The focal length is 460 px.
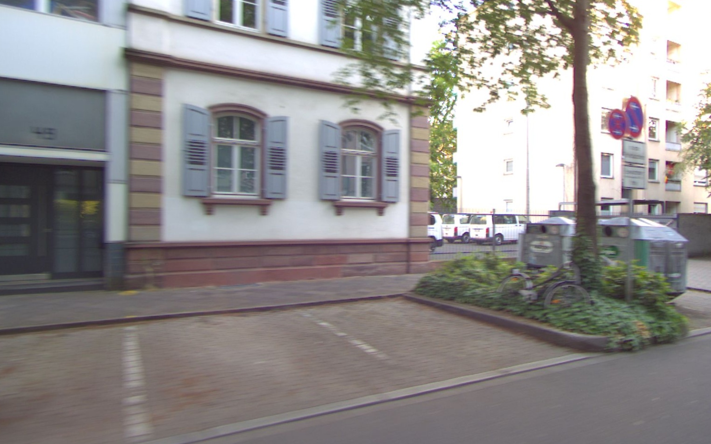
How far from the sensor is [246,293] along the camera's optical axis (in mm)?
8765

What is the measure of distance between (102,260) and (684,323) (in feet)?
32.9

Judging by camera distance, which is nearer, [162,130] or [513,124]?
[162,130]

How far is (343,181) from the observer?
476 inches

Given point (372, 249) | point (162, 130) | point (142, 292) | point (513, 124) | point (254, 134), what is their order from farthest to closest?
point (513, 124), point (372, 249), point (254, 134), point (162, 130), point (142, 292)

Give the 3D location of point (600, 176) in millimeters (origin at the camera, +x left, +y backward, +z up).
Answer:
(-15717, -28857, 2829)

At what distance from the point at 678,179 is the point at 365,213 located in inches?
1265

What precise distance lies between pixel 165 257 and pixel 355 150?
5015 millimetres

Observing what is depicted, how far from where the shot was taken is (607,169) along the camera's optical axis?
29.5 metres

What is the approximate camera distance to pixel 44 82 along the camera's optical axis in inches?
339

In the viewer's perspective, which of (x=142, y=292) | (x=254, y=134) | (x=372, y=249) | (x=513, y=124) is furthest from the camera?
(x=513, y=124)

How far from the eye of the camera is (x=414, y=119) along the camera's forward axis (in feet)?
39.7

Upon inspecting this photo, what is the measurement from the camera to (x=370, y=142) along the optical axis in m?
11.8

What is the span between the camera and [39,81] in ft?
28.2

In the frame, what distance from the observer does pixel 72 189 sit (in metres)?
9.73

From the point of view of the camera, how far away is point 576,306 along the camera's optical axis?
6.13 meters

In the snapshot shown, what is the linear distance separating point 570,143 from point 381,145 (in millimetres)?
5560

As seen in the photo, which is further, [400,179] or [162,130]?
[400,179]

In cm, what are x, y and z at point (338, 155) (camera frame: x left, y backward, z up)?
(41, -1121, 156)

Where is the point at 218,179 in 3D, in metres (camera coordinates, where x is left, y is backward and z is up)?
(3.12, -10.67, 0.95)

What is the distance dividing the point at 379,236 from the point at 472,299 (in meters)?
4.29

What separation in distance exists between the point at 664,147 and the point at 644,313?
32330mm

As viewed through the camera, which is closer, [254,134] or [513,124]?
[254,134]
